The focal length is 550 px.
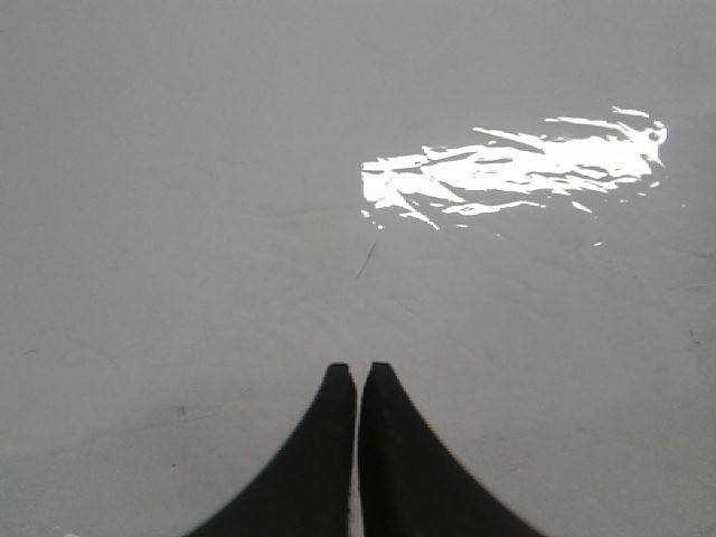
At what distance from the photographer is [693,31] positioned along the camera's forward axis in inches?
9.99

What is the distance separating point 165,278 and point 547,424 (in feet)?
0.509

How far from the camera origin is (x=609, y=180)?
23.0 cm

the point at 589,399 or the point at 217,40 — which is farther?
the point at 217,40

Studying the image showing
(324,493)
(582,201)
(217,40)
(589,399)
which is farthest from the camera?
(217,40)

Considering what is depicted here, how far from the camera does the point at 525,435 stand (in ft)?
0.634

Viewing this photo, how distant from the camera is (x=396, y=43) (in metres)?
0.263

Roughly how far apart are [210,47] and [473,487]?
250 mm

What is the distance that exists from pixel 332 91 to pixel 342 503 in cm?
21.3

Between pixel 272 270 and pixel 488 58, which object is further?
pixel 488 58

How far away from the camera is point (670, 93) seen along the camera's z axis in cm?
24.3

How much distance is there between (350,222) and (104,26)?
0.165m

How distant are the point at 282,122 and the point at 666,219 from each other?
0.166m

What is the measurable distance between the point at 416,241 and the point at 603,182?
0.081 metres

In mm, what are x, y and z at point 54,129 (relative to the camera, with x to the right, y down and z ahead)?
(-140, -54, 256)

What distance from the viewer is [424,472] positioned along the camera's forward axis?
7.5 centimetres

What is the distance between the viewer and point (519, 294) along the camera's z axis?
0.213 metres

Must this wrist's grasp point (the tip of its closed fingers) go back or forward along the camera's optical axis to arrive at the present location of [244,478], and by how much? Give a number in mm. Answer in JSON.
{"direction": "forward", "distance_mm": 77}

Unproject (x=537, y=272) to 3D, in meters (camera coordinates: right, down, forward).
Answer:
(0.070, 0.010, 0.216)

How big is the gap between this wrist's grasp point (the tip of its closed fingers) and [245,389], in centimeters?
10.0

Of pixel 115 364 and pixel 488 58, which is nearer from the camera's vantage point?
pixel 115 364

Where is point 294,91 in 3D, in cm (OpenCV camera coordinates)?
(-3.0, -7.2, 25.6)

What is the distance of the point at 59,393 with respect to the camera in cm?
20.8

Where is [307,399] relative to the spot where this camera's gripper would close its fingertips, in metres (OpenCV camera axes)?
(-0.019, 0.023, 0.086)

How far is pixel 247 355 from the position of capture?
21.0 centimetres

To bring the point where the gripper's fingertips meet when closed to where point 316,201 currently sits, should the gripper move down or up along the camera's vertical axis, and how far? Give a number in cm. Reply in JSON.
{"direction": "up", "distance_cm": 5.2}

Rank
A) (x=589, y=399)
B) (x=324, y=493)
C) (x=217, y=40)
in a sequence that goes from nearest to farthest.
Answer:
(x=324, y=493) → (x=589, y=399) → (x=217, y=40)
